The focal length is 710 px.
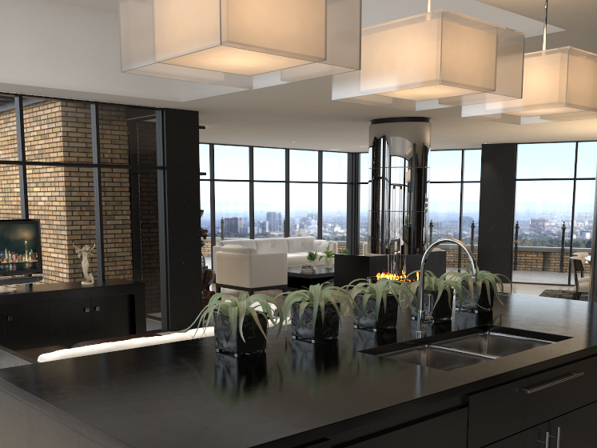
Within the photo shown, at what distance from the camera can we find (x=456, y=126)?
10.8 m

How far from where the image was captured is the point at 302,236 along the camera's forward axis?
1576cm

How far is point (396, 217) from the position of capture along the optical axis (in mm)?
9704

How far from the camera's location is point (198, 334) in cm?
448

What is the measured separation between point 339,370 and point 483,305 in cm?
153

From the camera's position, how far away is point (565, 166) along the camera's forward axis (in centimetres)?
1363

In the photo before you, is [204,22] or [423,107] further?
[423,107]

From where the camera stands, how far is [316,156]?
16.0 meters

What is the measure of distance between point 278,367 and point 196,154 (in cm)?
685

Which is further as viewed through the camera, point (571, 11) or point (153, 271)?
point (153, 271)

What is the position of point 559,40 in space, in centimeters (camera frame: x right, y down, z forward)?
(181, -126, 509)

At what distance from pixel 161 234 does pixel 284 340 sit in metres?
6.16

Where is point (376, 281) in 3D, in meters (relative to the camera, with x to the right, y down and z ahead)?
(1.09, 0.81, 9.91)

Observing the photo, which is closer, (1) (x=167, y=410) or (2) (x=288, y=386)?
(1) (x=167, y=410)

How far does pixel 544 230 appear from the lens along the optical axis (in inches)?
544

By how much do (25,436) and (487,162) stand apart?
13.0 m

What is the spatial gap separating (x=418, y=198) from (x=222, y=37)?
26.0 ft

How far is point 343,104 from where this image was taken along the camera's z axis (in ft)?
27.5

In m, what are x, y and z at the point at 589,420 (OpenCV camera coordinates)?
(1.16, 0.78, 2.75)

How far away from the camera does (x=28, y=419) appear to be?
207 cm

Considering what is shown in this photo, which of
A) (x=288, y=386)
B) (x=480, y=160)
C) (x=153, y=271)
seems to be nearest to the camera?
(x=288, y=386)

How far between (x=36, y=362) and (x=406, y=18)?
8.73 ft

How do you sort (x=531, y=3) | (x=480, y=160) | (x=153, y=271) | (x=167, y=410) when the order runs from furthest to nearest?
1. (x=480, y=160)
2. (x=153, y=271)
3. (x=531, y=3)
4. (x=167, y=410)
